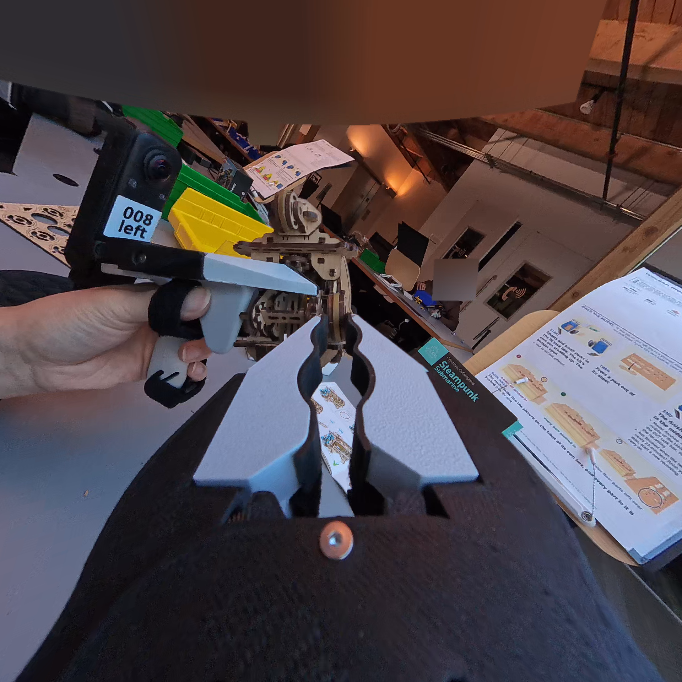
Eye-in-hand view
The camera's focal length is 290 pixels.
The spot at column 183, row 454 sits 0.069 meters from the camera.
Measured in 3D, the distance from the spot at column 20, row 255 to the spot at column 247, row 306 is 0.361 meters.
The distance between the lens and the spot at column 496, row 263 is 4.542 meters.
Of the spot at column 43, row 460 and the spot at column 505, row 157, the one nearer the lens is the spot at column 43, row 460.
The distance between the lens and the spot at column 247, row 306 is 0.172 meters.
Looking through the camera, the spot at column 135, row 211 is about 0.209 meters away.
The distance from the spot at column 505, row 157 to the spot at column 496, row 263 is 1.740 meters.
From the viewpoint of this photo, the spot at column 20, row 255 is 0.331 meters away.
